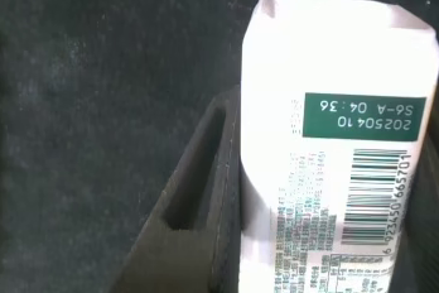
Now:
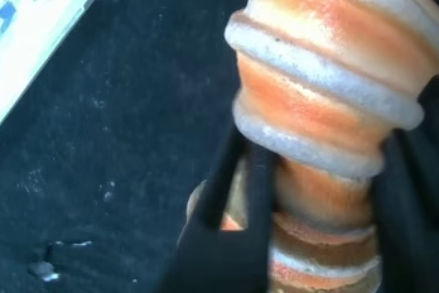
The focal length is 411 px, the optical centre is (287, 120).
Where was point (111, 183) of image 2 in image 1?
out of view
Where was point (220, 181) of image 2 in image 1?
on the gripper
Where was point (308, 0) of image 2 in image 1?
out of view
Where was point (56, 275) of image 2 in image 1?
out of view
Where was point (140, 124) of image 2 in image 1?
out of view
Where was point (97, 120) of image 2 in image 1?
out of view
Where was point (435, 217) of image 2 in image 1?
on the gripper
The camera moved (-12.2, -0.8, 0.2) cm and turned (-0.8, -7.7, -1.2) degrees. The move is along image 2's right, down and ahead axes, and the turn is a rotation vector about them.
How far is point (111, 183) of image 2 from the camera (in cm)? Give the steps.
In image 1: out of view, so can't triangulate
Depth ≈ 14.7 cm
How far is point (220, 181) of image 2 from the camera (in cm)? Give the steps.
In image 1: it moves with the camera, so can't triangulate
Depth ≈ 9.2 cm
